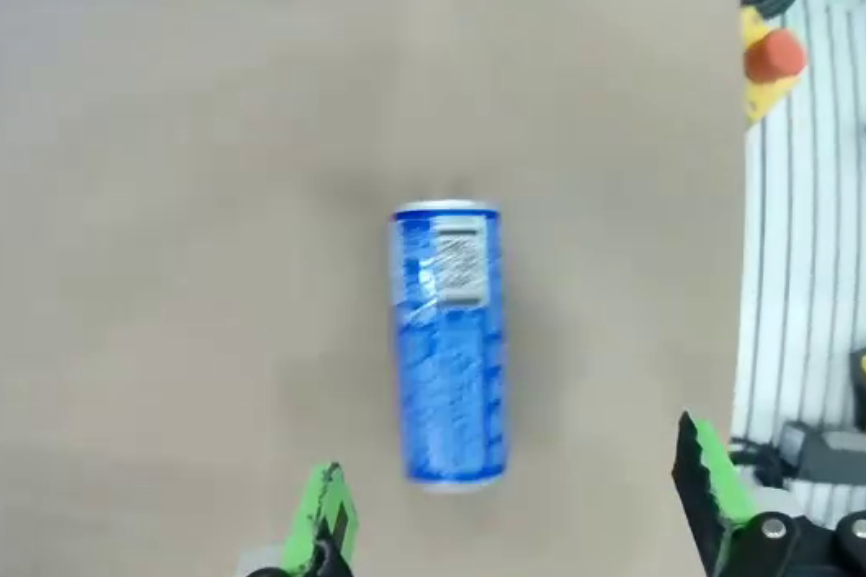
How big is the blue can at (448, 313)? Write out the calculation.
True size ~ 13.1 cm
Edge pixels: (443, 201), (456, 489)
Size in the image = sqrt((456 - 443)**2 + (489 - 201)**2) = 288 px
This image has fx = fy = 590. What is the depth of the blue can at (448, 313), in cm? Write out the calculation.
Distance = focal length * true size / size in the image = 590 * 13.1 / 288 = 26.8 cm
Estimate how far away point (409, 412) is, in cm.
26.8
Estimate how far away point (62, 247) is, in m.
0.274
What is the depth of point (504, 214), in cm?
30.8
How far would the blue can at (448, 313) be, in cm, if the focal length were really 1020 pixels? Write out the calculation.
Distance = focal length * true size / size in the image = 1020 * 13.1 / 288 = 46.4 cm
